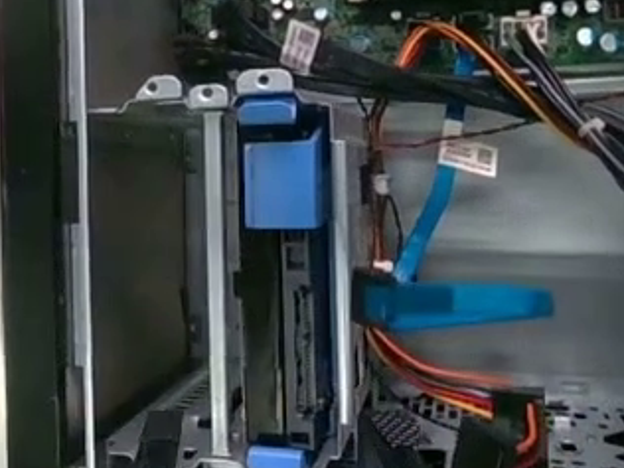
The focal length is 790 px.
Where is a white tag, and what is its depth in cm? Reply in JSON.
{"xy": [463, 155], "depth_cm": 31.5}
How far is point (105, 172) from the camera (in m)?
0.31
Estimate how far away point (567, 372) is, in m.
0.36
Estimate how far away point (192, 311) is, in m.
0.40
